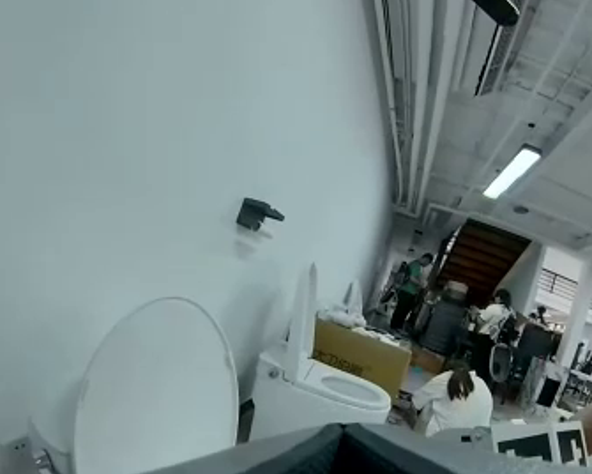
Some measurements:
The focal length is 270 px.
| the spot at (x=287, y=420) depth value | 1.05 metres. |
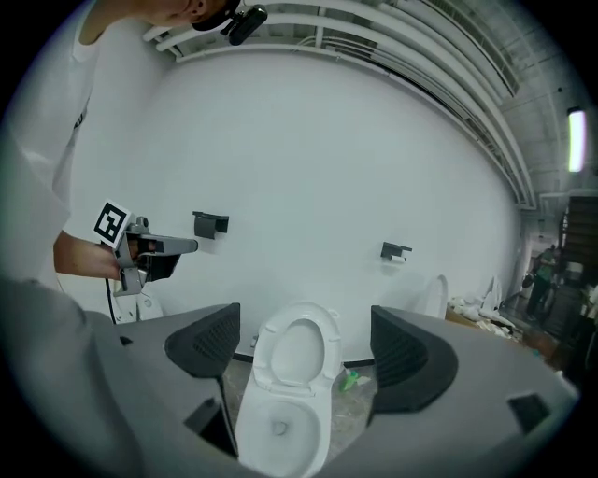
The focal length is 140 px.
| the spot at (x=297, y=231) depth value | 0.80 metres. |
